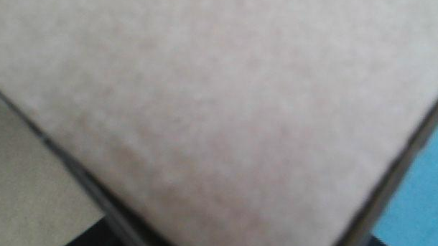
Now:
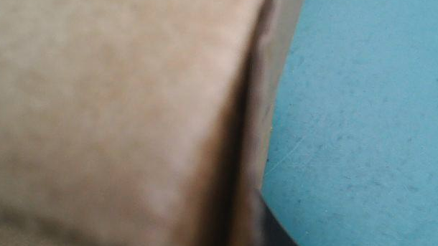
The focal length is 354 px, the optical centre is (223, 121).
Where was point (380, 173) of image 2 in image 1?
out of view
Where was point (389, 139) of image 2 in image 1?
out of view
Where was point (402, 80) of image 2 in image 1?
out of view
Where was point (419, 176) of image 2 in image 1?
out of view
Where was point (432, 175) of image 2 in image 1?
out of view
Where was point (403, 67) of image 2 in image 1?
out of view
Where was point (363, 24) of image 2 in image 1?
out of view
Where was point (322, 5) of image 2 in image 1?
out of view
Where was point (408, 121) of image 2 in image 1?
out of view
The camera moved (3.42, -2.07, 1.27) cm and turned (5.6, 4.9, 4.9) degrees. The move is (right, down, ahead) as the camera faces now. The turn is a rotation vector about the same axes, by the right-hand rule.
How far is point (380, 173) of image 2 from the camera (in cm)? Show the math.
In image 1: out of view, so can't triangulate
Depth: about 21.4 cm
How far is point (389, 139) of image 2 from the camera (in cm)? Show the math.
In image 1: out of view, so can't triangulate
Depth: about 21.7 cm
